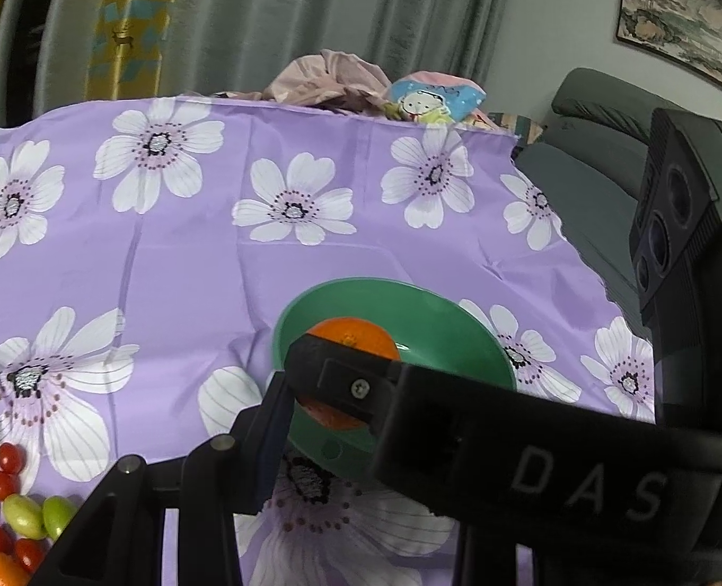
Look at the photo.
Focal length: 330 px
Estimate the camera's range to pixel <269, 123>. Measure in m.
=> 0.524 meters
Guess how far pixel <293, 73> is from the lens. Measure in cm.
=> 53.5 centimeters
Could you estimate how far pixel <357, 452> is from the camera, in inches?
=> 6.3 inches
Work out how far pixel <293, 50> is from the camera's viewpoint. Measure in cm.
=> 78.2 centimeters
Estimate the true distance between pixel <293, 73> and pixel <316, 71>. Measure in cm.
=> 4.5 centimeters
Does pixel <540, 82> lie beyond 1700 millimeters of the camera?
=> nope
